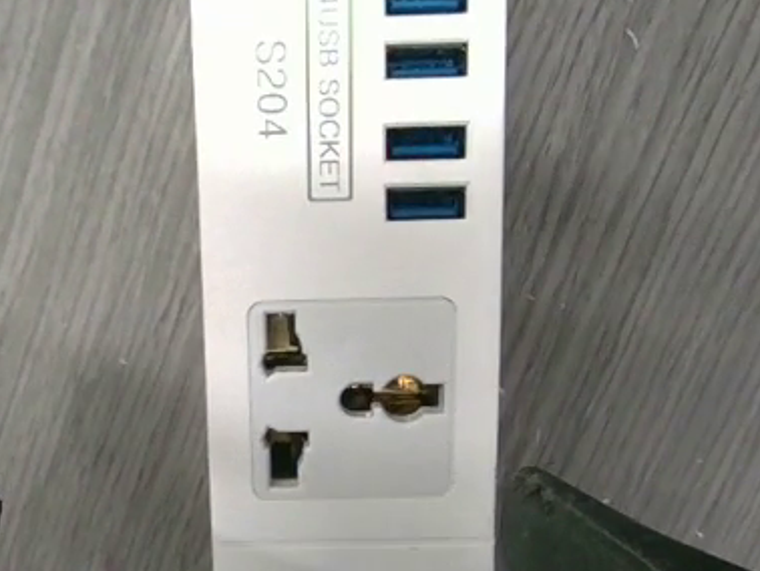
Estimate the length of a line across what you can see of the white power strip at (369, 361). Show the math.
Real size ≈ 4.8 cm
Edge pixels: (206, 361), (497, 361)
Size in the image = 497 - 206 = 291 px
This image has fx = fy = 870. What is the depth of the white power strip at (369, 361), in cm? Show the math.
Distance from the camera = focal length × real size / size in the image = 870 × 4.8 / 291 = 14.4 cm
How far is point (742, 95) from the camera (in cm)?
16.1
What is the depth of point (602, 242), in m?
0.167
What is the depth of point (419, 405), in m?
0.147
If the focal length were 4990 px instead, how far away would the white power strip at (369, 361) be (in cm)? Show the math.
Distance from the camera = focal length × real size / size in the image = 4990 × 4.8 / 291 = 82.3 cm
